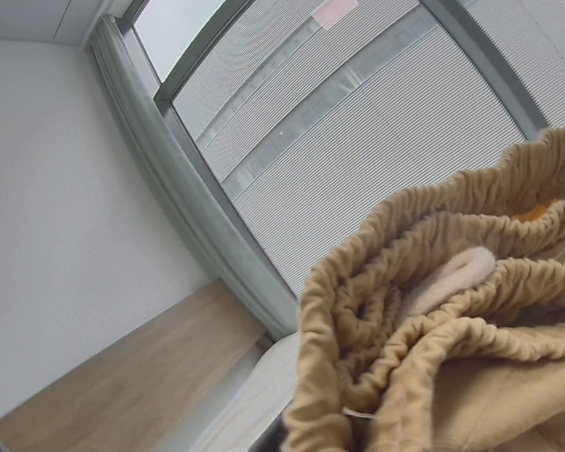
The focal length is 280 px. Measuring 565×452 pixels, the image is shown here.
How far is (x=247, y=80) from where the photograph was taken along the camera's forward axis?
1340mm

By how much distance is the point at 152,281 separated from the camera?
1.324m

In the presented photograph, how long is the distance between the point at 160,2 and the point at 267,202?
162.5 centimetres

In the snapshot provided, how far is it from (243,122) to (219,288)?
0.865 metres

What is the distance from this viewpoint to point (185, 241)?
5.144 ft

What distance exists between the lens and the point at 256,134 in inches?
54.64

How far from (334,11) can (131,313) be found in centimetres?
157.7

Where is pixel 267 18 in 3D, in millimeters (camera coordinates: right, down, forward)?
(-128, -1004, 1188)

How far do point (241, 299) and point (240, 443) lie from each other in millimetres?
824

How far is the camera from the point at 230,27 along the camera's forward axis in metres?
1.310

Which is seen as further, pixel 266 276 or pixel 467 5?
pixel 266 276

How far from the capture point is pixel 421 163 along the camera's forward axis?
101.2 centimetres

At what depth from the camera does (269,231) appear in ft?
4.861

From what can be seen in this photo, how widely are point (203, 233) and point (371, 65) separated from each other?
1140 millimetres

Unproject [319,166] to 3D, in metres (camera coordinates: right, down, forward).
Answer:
(0.160, -0.272, 1.248)

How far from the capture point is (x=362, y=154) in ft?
3.708

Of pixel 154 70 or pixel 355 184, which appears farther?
pixel 154 70

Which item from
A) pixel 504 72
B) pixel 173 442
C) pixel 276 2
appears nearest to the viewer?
pixel 504 72

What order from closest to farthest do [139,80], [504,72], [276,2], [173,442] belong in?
[504,72] → [173,442] → [276,2] → [139,80]

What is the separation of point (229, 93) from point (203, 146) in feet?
1.126

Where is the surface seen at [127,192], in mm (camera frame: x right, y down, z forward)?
(-865, -174, 1493)

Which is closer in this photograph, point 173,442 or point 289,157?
point 173,442

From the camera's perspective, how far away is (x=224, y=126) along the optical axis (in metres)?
1.484
